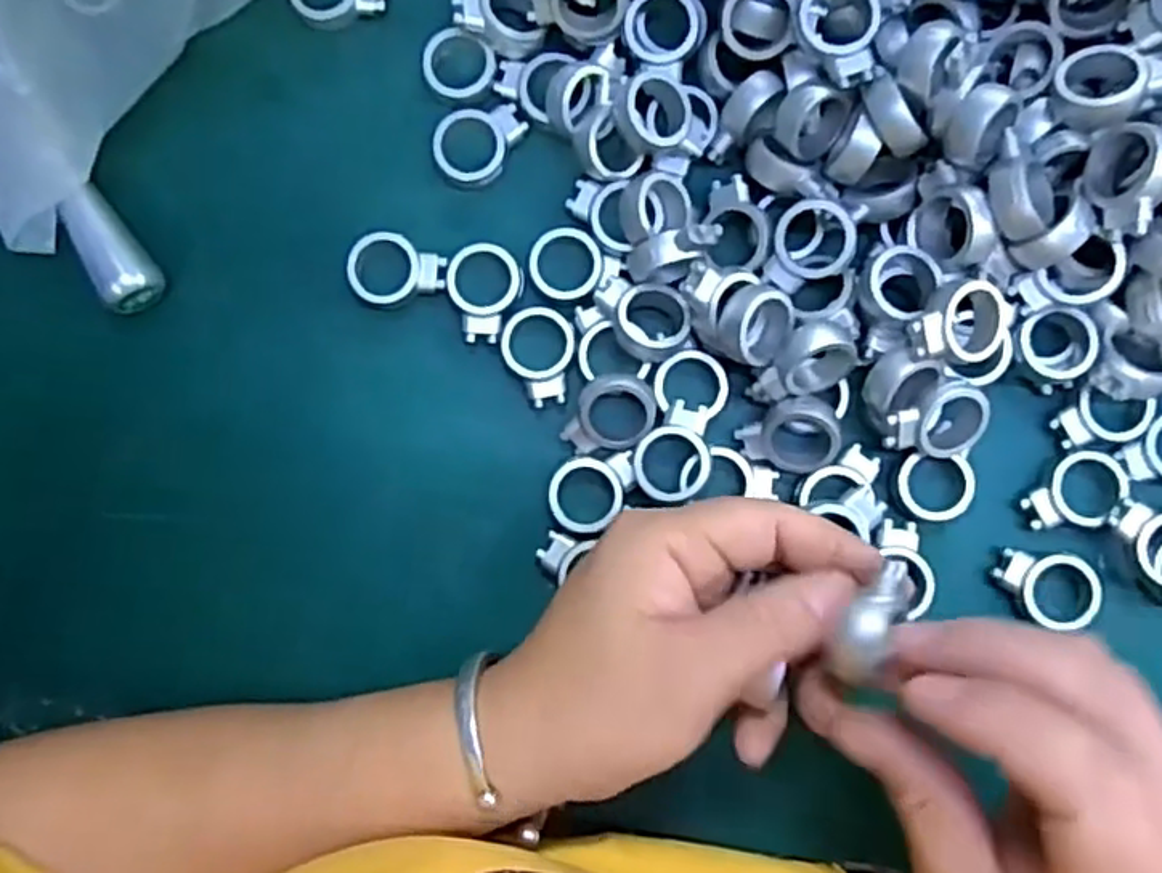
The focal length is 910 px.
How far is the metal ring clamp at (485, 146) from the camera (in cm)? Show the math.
Edges: (433, 130), (528, 130)
Actual span: about 3.4 cm
Apparent span = 528 - 433 = 95 px
Depth = focal length * actual span / apparent span = 910 * 3.4 / 95 = 32.6 cm
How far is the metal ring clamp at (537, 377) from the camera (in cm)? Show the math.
Edges: (537, 305), (537, 408)
Actual span: about 3.6 cm
Apparent span = 408 - 305 = 103 px
Depth = focal length * actual span / apparent span = 910 * 3.6 / 103 = 31.8 cm
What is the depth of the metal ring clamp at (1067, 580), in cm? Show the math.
Edges: (991, 579), (1101, 579)
Actual span: about 3.7 cm
Apparent span = 1101 - 991 = 110 px
Depth = focal length * actual span / apparent span = 910 * 3.7 / 110 = 30.6 cm
